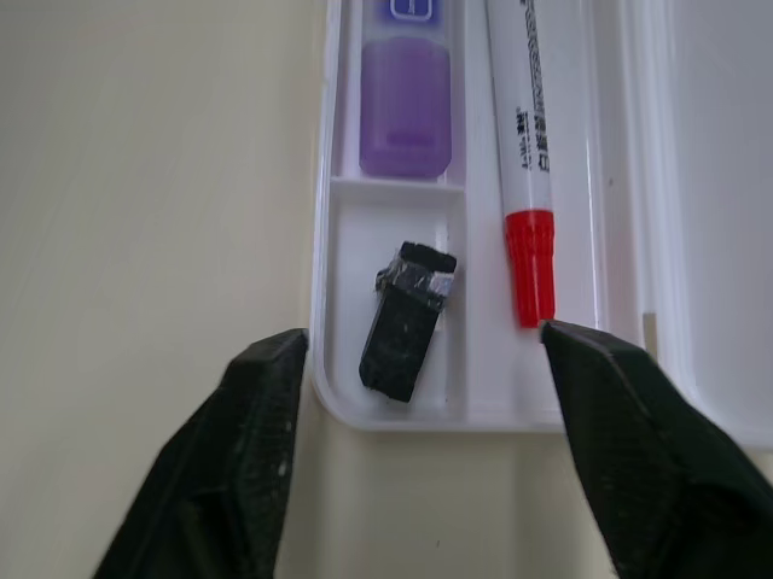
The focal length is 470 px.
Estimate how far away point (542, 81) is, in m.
0.169
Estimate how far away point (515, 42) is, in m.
0.156
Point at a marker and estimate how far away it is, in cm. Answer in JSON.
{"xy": [524, 162], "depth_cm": 15.0}
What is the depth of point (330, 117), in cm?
15.3
